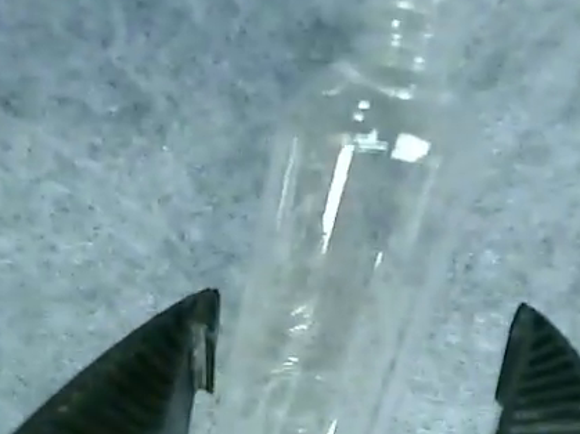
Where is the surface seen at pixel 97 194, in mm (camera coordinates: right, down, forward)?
(-48, -6, 155)

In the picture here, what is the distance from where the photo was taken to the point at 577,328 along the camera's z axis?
0.548 feet

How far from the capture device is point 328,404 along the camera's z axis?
0.185m

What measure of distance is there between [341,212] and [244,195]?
24 millimetres

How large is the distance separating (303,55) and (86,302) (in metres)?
0.090

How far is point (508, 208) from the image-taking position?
152 millimetres

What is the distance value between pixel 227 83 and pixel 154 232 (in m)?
0.044

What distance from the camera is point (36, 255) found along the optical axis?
0.541 ft

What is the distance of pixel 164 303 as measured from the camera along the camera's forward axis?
0.170 m

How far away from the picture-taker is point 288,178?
0.151 metres

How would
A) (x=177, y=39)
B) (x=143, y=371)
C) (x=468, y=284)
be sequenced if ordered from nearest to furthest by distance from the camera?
(x=143, y=371) → (x=177, y=39) → (x=468, y=284)

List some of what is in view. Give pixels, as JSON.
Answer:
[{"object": "clear bottle", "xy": [352, 223]}]

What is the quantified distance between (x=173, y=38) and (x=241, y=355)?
0.090m

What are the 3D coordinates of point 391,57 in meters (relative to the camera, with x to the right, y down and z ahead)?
(0.022, -0.035, 0.136)

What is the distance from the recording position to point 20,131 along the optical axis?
0.148 m

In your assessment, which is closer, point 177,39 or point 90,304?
point 177,39

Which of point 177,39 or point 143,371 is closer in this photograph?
point 143,371

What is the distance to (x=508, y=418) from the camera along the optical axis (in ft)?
0.308
